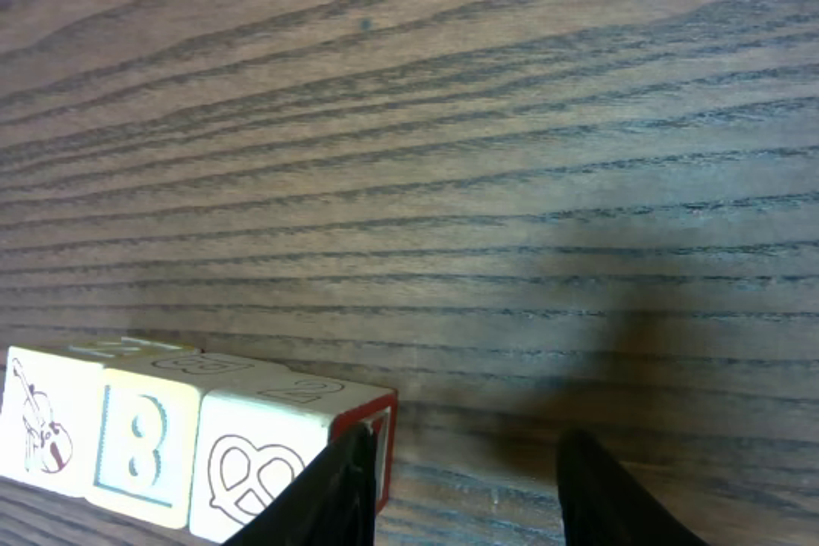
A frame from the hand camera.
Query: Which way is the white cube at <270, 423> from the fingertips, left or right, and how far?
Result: 0.041 m to the left
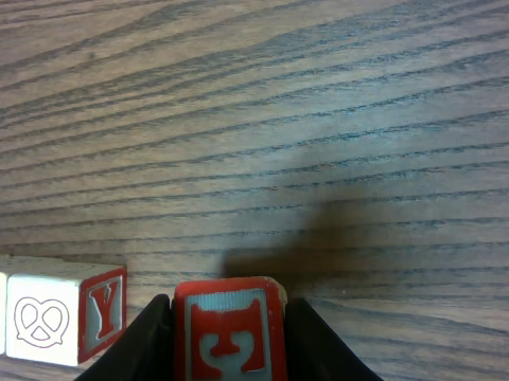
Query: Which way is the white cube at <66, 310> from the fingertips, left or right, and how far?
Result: 0.060 m to the left
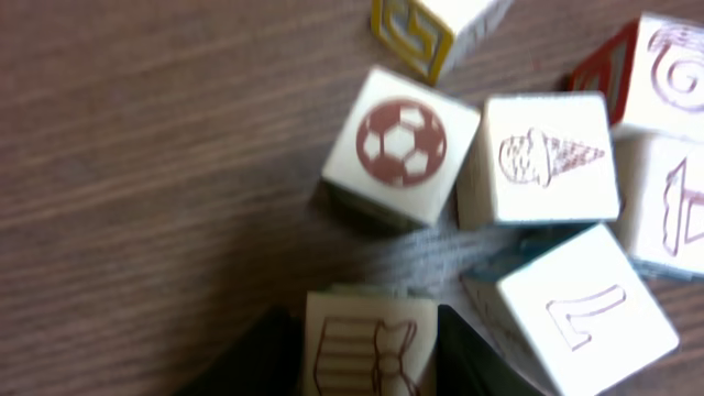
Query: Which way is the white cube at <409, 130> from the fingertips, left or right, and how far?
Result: 0.014 m to the right
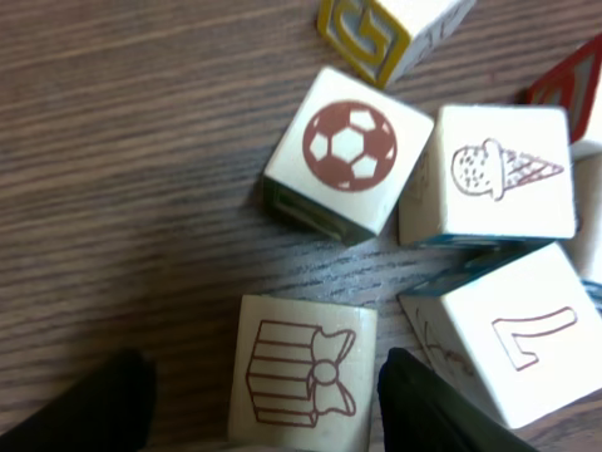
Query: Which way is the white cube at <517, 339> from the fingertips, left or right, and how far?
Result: 0.056 m to the right
